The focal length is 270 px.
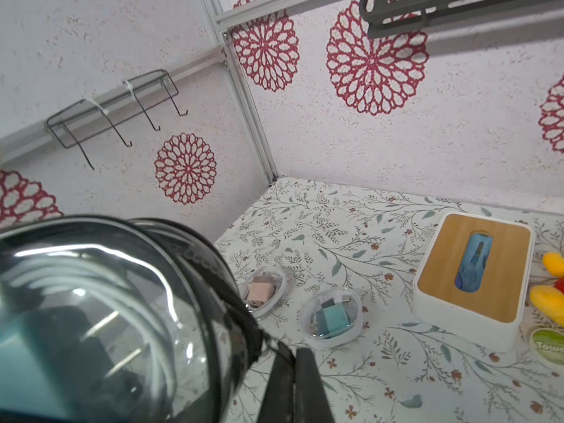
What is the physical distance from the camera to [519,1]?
1.016 ft

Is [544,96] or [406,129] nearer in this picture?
[544,96]

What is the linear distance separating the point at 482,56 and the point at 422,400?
19.54 inches

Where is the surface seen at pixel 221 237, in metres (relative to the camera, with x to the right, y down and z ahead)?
(-0.158, 0.063, 0.731)

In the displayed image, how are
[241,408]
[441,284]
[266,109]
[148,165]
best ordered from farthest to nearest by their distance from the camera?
1. [266,109]
2. [148,165]
3. [241,408]
4. [441,284]

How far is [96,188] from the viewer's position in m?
0.576

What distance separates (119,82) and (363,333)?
0.645 m

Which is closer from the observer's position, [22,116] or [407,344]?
[407,344]

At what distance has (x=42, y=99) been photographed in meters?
0.492

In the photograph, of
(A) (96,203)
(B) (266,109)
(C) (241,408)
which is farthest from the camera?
(B) (266,109)

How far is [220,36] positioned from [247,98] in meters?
0.154

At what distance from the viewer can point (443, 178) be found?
591mm

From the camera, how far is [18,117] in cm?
47.4

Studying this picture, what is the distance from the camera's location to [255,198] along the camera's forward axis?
917 millimetres

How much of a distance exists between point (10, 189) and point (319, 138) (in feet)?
2.083

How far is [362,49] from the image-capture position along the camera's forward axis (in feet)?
1.769

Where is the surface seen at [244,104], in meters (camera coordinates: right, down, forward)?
(-0.109, -0.291, 0.802)

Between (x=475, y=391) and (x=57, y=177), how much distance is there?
2.410ft

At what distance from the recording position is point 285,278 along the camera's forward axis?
53.3cm

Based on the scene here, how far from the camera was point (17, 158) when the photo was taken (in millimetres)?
482

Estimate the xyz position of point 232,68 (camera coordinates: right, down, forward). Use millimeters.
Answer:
(-133, -363, 746)

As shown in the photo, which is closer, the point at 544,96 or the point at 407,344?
the point at 407,344

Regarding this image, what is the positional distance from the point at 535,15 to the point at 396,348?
49.0 cm
